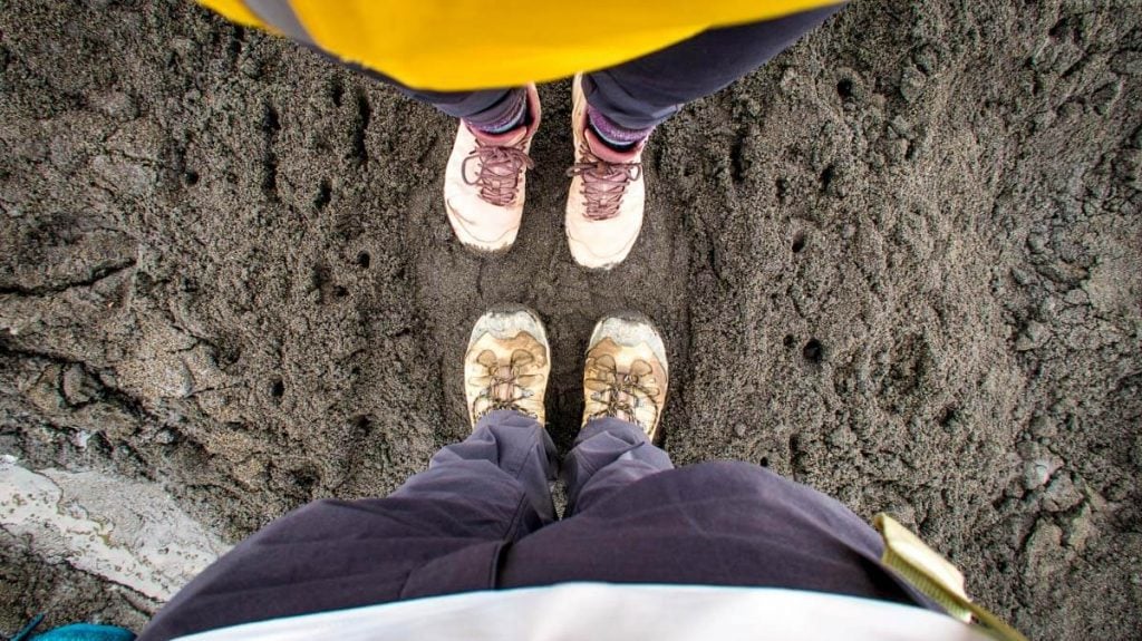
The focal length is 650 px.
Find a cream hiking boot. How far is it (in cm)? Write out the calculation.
Position in the image: (601, 195)
Opposite edges: (580, 75), (608, 268)
Span in pixels = √((608 - 580)² + (268 - 75)²) = 195 px
Actual span ≈ 27.0 cm
Depth = focal length × actual span / span in pixels = 650 × 27.0 / 195 = 90.0 cm
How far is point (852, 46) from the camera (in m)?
0.901
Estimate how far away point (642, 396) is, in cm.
94.4
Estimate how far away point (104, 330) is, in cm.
90.8
